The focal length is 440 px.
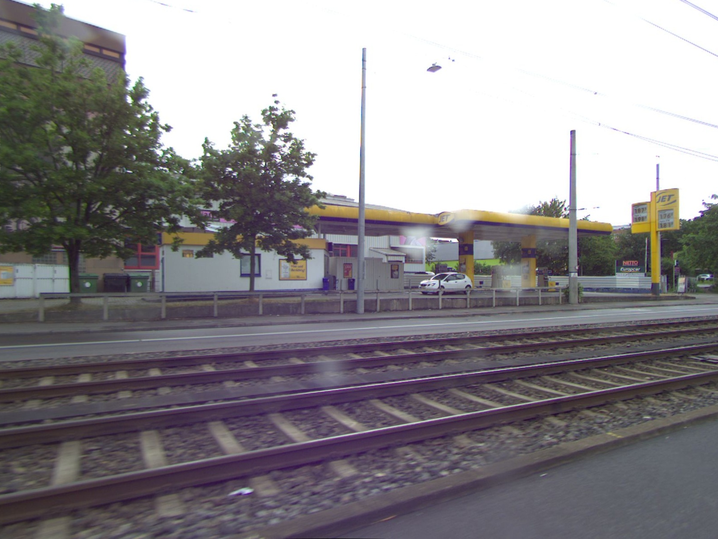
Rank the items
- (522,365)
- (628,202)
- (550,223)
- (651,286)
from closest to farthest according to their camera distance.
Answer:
(522,365)
(550,223)
(628,202)
(651,286)

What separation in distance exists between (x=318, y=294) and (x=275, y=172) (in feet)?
19.7

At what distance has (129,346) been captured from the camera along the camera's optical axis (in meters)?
9.35

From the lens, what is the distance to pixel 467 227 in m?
33.5

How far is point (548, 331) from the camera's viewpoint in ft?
41.2

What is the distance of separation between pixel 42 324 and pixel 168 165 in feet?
25.3

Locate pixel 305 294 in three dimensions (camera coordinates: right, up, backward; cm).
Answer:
(-291, -129, -2363)

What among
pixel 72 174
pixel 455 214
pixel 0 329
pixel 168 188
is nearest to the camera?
pixel 0 329

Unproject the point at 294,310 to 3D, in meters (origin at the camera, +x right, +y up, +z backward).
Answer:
(-2.89, -1.76, -19.61)

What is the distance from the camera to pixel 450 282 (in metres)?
29.6

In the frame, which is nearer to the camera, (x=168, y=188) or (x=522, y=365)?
(x=522, y=365)

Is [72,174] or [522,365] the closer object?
[522,365]

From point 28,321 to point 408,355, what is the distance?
13.0 meters

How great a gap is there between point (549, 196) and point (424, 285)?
4409 centimetres

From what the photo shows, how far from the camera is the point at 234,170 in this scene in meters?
18.3

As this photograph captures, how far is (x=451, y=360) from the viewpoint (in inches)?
324

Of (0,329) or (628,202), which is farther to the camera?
(628,202)

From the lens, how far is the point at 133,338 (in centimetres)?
1082

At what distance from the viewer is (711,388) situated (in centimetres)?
614

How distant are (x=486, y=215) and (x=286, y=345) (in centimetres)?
2314

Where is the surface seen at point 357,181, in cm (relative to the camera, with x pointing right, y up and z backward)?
(-7, 399, -2089)

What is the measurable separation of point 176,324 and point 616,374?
1272 centimetres

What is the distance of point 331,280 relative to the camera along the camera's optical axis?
28.3m
